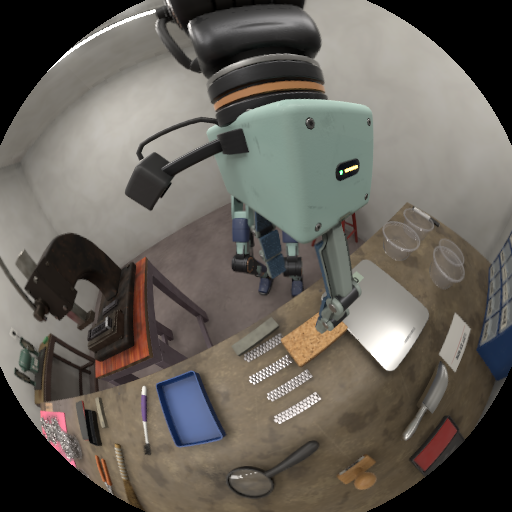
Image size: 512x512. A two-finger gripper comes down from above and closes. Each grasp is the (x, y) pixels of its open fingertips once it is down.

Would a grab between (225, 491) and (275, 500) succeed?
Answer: No

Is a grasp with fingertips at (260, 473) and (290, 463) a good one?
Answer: No

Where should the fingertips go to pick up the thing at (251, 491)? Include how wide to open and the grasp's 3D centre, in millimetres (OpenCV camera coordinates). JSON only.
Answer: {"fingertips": [[271, 461], [273, 495]], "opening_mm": 90, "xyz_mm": [27, 370, 90]}

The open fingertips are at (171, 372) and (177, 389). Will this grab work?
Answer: Yes

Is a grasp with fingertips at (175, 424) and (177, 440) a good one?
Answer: No

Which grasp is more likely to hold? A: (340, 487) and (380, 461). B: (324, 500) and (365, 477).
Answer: A

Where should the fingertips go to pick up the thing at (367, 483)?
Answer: [[346, 487], [376, 464]]

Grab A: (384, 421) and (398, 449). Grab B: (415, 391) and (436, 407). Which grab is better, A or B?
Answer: B

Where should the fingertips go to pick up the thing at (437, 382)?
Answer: [[409, 404], [431, 416]]

